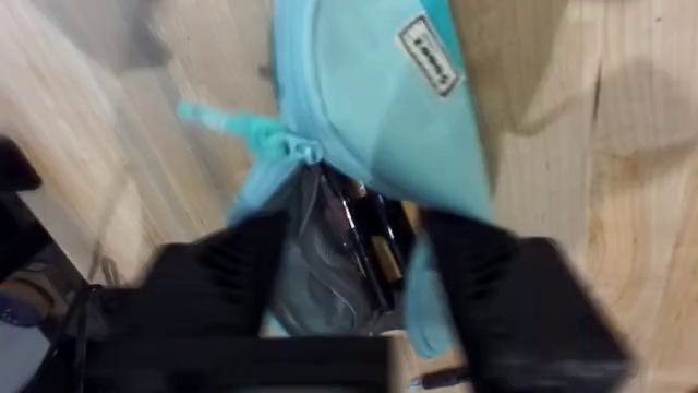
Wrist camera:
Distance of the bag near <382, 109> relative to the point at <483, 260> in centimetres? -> approx 8.1 cm
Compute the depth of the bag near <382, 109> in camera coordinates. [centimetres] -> The bag near <382, 109> sits about 18.4 cm away.
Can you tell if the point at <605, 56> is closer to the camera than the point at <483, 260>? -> no
